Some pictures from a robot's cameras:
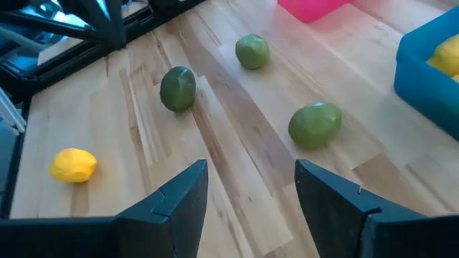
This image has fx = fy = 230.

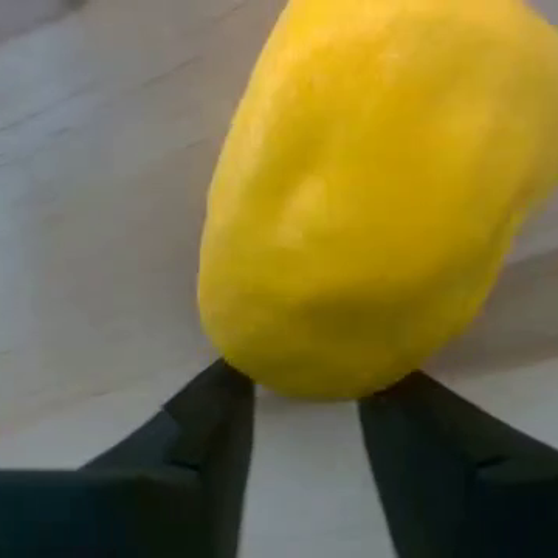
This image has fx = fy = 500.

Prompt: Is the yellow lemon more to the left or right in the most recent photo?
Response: Right.

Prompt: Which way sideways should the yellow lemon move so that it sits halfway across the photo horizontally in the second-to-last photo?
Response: Right.

